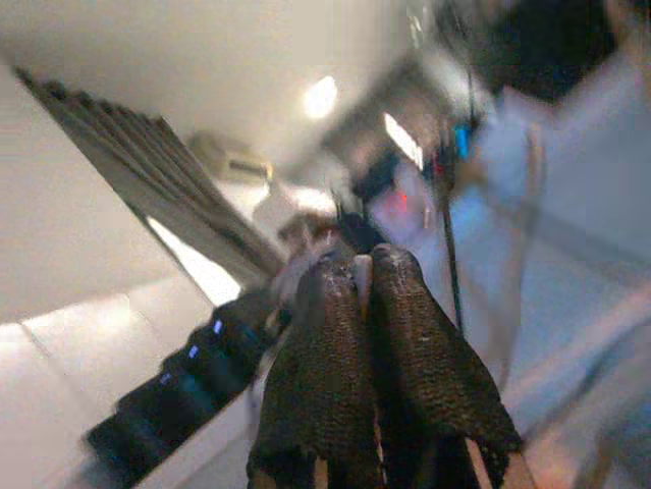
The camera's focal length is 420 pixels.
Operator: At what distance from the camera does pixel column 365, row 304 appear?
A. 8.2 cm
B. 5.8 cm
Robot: A. 8.2 cm
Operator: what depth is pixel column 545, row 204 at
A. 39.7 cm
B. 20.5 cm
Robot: A. 39.7 cm
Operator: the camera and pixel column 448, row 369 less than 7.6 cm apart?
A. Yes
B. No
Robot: A. Yes
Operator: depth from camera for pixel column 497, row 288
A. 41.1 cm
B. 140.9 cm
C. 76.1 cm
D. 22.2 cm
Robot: A. 41.1 cm
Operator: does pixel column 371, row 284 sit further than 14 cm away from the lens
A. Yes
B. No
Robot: B. No
